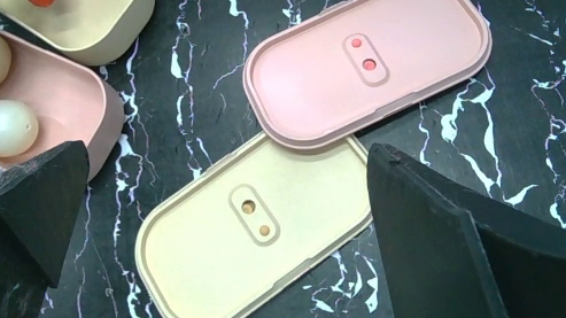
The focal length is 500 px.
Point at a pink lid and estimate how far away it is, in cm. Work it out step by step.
Pixel: (427, 31)
Opposite edges: (253, 111), (475, 8)
Size in the image = √((475 - 253)² + (111 - 8)²) = 245 px
Actual size ≈ 18.7 cm
Depth = focal length × actual size / size in the image = 500 × 18.7 / 245 = 38.2 cm
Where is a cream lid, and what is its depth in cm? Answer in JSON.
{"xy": [255, 262], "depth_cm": 35.6}
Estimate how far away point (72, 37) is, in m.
0.460
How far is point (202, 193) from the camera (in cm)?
38.1
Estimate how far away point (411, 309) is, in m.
0.109
